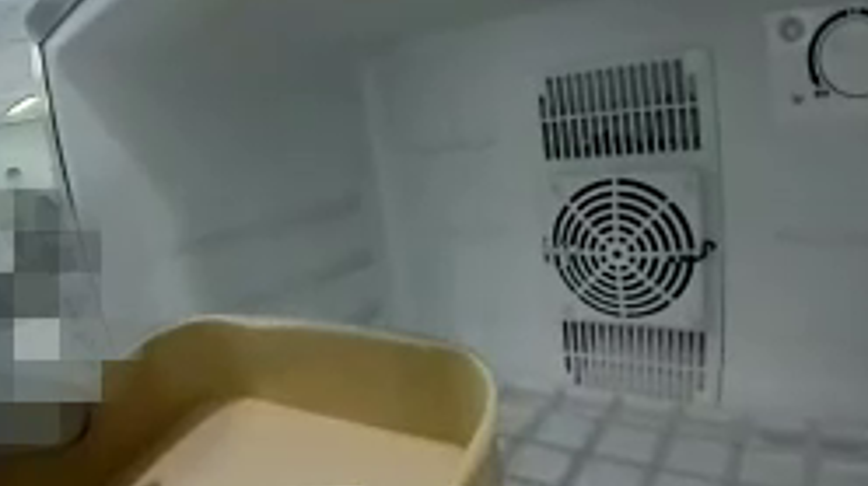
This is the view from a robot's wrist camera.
* **width across the round fan grille at x=621, y=246:** 3.2 inches
